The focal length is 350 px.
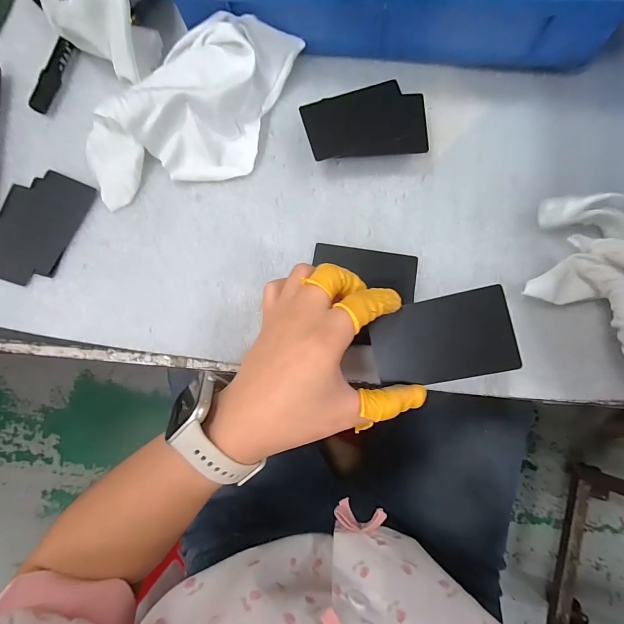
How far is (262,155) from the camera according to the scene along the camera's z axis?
309 mm

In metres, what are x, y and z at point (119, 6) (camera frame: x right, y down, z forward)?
(-0.155, -0.246, 0.283)

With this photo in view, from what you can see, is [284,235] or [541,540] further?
[541,540]

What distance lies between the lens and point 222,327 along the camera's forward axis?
0.931 ft

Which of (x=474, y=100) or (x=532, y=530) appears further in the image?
(x=532, y=530)

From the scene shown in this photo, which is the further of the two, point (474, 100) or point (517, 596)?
point (517, 596)

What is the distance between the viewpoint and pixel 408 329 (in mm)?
232

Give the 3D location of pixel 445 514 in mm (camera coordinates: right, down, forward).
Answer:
(137, 208, 352)

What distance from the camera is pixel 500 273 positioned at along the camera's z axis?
0.919 feet

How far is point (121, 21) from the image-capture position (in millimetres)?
286

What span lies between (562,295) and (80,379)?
1.177 m

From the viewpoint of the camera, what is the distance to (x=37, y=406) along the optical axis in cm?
103.8

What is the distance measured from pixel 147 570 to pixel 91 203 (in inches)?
11.55

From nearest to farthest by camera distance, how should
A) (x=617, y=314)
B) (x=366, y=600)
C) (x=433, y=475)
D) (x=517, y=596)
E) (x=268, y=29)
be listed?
1. (x=366, y=600)
2. (x=617, y=314)
3. (x=268, y=29)
4. (x=433, y=475)
5. (x=517, y=596)

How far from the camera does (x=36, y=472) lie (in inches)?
39.40

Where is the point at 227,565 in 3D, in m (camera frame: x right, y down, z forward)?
(-0.059, 0.175, 0.233)

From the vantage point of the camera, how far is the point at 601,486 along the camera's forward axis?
0.886 m

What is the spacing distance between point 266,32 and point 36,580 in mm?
430

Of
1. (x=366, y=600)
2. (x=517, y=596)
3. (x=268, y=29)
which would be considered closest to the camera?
(x=366, y=600)

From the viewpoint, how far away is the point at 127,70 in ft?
1.000

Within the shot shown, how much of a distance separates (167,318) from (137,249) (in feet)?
0.219

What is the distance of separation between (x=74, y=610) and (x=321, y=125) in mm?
373

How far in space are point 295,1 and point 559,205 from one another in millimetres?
257
